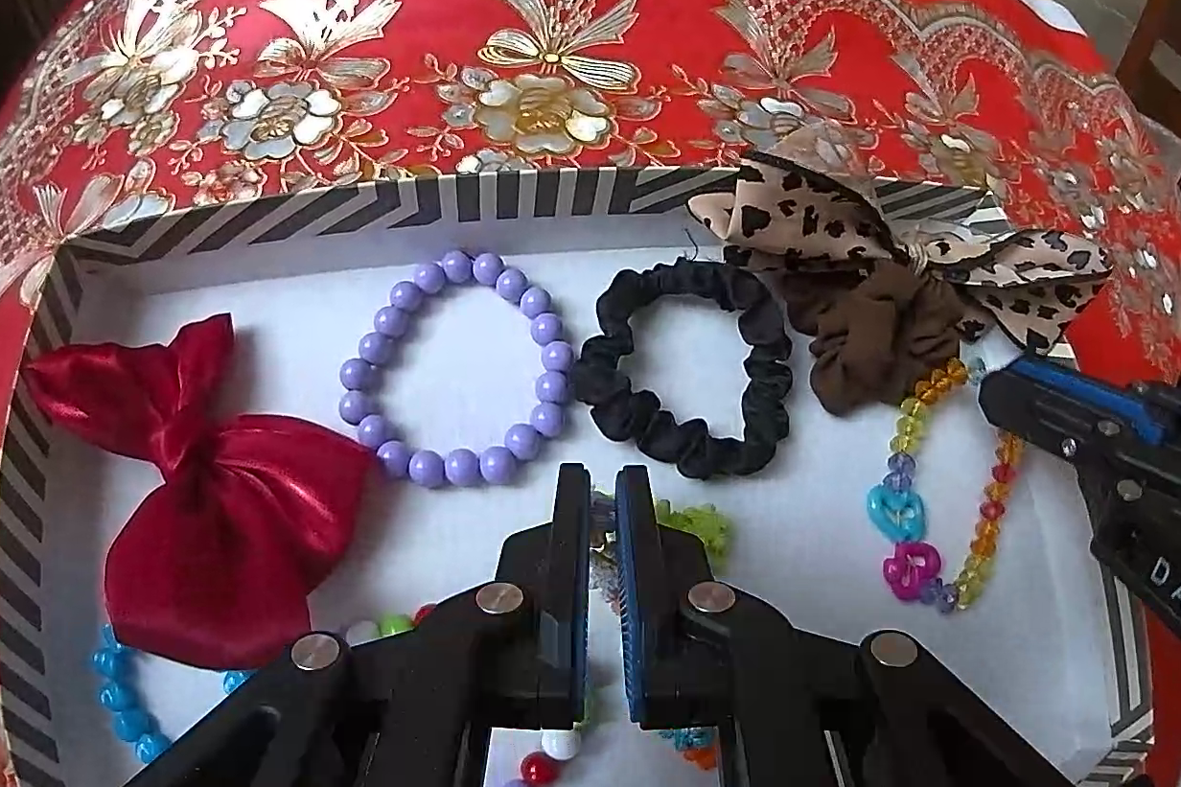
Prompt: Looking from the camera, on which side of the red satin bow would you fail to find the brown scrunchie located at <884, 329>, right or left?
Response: left

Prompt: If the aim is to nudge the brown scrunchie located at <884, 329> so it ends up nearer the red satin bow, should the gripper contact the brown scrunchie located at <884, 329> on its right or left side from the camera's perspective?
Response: right

